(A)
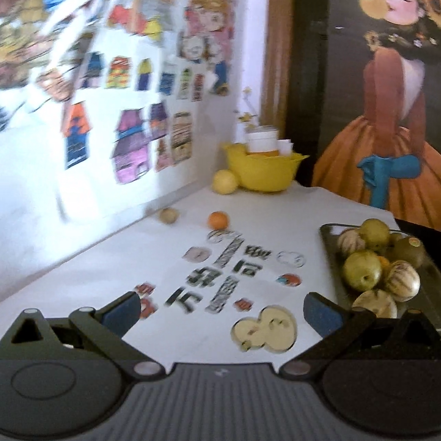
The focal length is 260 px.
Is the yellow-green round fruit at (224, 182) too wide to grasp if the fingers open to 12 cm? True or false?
False

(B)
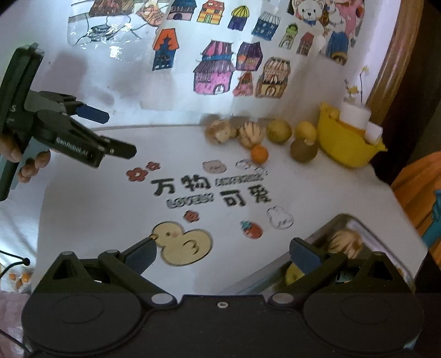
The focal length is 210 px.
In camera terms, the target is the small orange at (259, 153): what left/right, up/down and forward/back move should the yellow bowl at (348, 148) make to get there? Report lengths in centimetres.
23 cm left, 3 cm down, 5 cm back

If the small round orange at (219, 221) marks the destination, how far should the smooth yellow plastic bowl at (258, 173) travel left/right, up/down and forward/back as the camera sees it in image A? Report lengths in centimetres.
9 cm left, 12 cm down, 16 cm back

